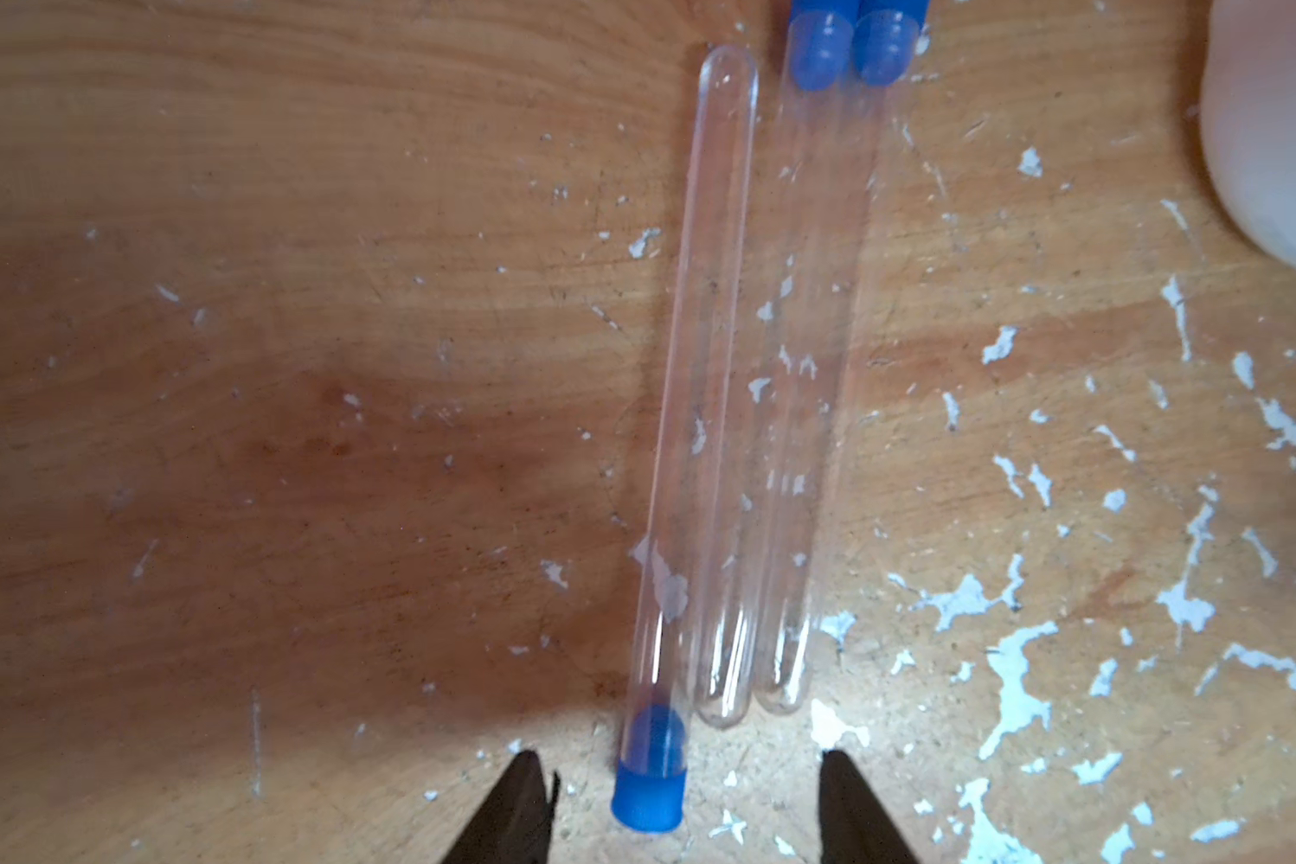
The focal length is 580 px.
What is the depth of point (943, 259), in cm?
14.6
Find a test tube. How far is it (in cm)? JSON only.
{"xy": [679, 545], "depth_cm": 13.8}
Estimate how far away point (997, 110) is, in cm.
14.8
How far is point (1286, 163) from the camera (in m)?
0.135
